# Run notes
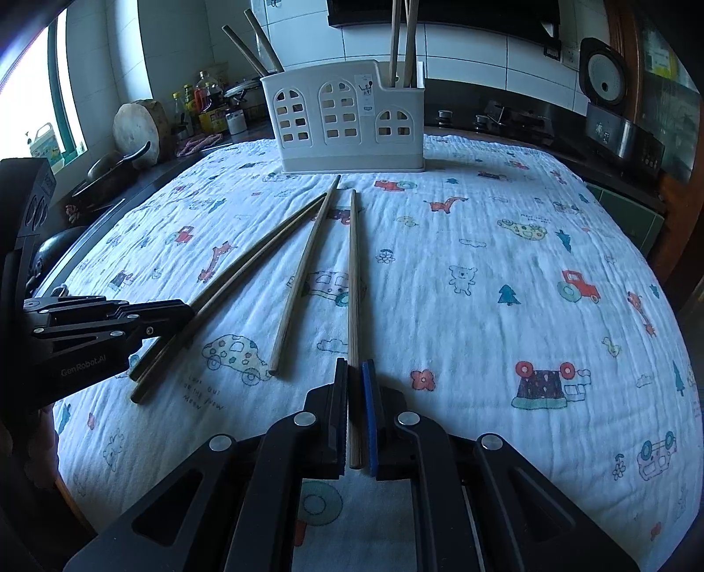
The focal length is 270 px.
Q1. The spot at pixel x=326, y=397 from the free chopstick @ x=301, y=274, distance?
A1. About 4.0 in

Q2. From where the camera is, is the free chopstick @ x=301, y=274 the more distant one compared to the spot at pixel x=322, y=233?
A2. No

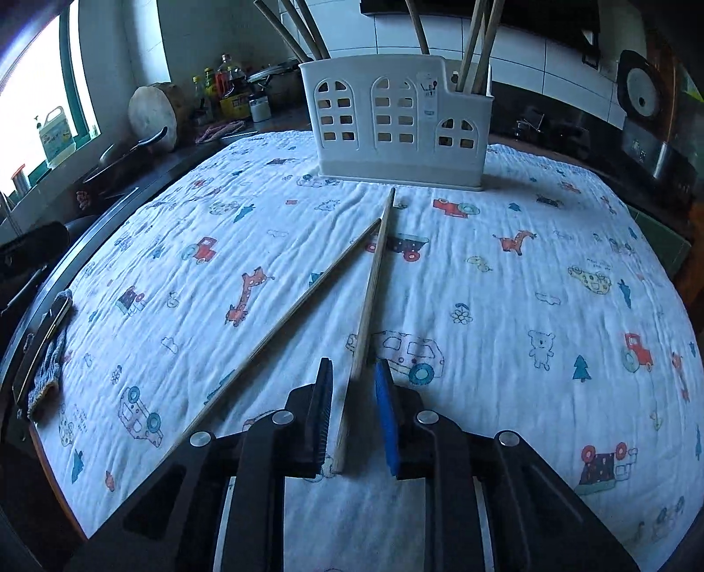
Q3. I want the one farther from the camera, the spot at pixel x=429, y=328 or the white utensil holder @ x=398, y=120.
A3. The white utensil holder @ x=398, y=120

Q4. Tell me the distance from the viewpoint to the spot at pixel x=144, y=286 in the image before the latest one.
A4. About 8.0 in

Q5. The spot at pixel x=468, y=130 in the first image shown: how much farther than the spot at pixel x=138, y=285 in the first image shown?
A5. About 13.9 in

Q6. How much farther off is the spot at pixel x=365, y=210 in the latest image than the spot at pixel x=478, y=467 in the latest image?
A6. About 6.8 in

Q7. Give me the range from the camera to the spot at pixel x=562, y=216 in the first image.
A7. About 8.6 in

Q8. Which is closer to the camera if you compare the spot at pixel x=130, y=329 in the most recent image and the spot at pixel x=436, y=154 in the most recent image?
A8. The spot at pixel x=130, y=329 in the most recent image

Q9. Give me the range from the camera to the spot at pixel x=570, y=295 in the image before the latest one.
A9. About 5.8 in

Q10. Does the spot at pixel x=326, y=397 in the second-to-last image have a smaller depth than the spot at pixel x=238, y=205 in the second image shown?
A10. Yes

